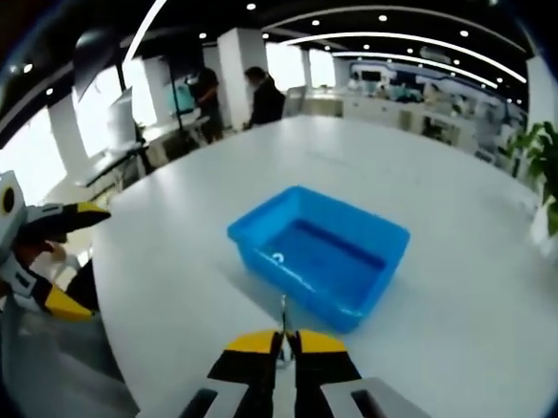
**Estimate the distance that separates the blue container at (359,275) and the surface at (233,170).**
15.8 inches.

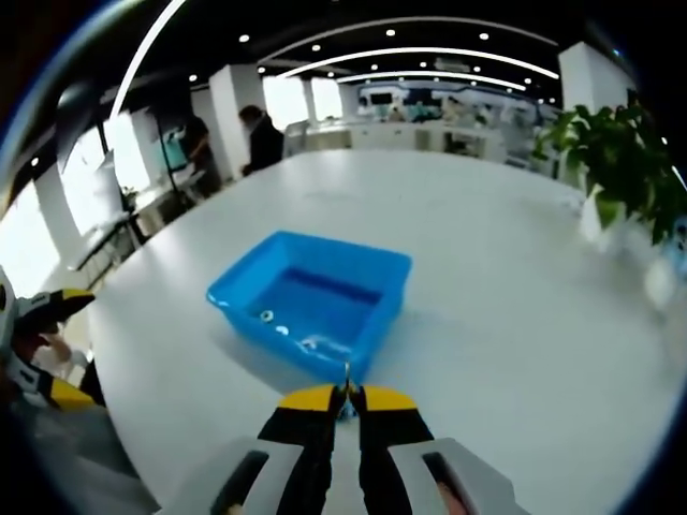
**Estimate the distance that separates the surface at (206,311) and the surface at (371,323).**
8.9 inches.

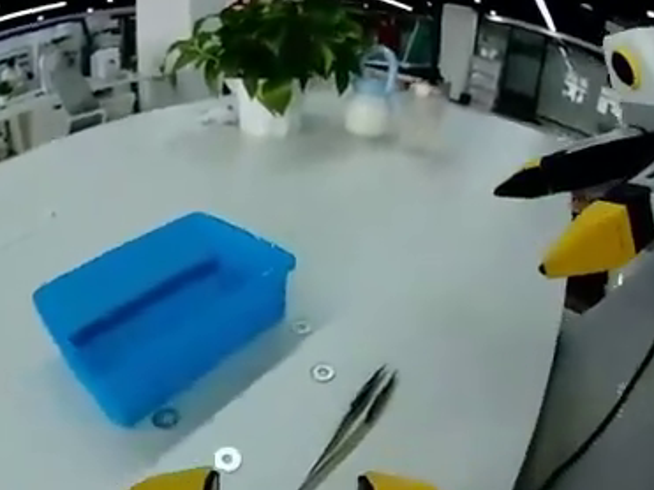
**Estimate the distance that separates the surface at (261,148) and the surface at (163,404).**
21.5 inches.

